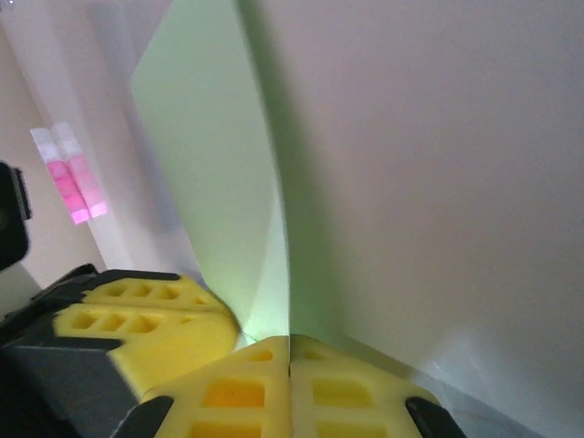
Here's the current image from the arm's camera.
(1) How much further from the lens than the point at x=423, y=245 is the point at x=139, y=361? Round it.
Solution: 2 inches.
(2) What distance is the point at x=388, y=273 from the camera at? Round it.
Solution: 3 inches.
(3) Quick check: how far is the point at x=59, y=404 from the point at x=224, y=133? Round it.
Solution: 4 inches.
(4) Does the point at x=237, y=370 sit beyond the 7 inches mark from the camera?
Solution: No.
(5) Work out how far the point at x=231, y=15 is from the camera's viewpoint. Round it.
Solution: 3 inches.
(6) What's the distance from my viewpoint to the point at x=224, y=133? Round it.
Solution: 4 inches.
